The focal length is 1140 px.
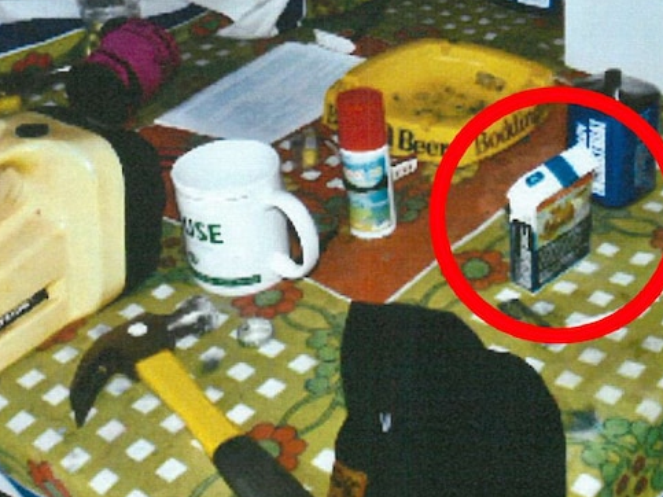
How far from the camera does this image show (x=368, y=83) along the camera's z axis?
1182 millimetres

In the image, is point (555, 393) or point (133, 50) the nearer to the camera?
point (555, 393)

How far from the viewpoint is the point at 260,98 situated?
1.25 metres

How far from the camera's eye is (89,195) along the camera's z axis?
871 mm

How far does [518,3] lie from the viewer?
1395 millimetres

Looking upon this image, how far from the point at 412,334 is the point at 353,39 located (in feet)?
2.06

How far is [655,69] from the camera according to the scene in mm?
1178

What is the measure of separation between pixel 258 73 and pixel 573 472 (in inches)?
27.9

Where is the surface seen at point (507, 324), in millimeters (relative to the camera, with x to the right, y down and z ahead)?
(133, 58, 860)

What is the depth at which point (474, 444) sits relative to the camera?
722 mm

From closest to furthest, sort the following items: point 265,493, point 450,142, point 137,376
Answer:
point 265,493
point 137,376
point 450,142

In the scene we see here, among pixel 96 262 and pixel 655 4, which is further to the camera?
pixel 655 4

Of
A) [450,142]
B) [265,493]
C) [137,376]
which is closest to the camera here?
[265,493]

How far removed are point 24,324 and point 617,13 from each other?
0.69 m

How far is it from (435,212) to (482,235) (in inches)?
2.5

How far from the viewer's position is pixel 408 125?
42.8 inches

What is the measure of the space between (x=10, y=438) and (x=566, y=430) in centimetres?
39

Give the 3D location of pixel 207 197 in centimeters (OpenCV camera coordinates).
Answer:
(-10, -4, 89)

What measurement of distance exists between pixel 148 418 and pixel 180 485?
0.25 feet

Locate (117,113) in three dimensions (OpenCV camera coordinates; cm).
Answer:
(-23, -14, 120)

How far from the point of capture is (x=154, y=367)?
2.74 feet

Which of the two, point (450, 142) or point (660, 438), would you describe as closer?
point (660, 438)

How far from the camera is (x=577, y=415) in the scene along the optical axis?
78 centimetres
